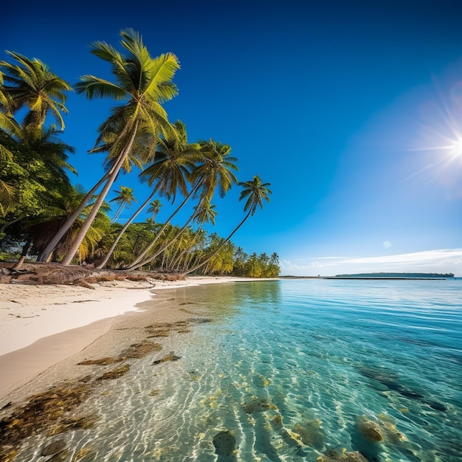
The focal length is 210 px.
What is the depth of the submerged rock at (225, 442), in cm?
214.6
